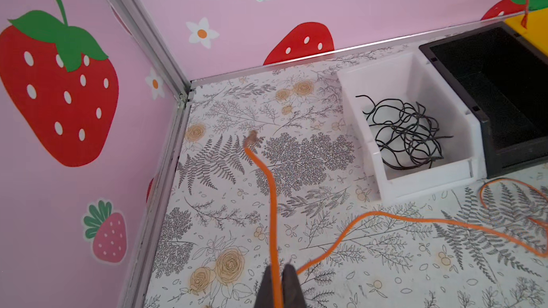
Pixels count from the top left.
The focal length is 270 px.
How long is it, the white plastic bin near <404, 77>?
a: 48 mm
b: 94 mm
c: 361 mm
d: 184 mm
d

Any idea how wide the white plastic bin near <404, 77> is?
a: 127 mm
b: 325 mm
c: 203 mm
a

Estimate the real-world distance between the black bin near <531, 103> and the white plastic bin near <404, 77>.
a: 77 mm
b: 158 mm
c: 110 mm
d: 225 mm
b

